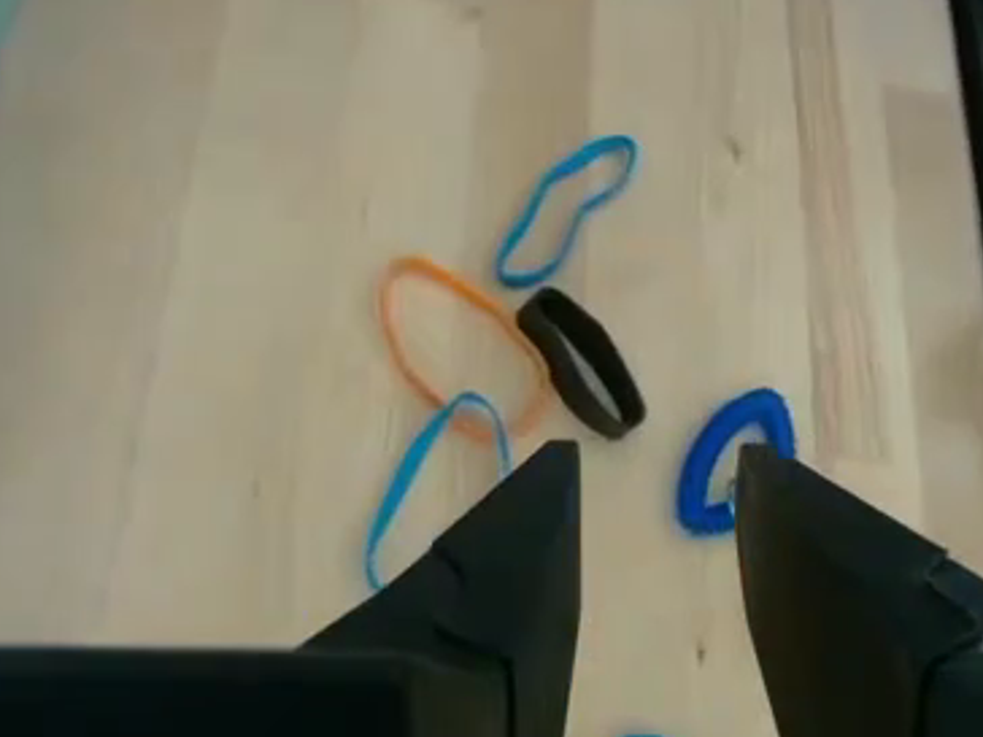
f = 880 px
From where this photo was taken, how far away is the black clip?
Around 30.6 cm
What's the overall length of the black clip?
Around 5.7 cm
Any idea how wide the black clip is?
Around 2.5 cm
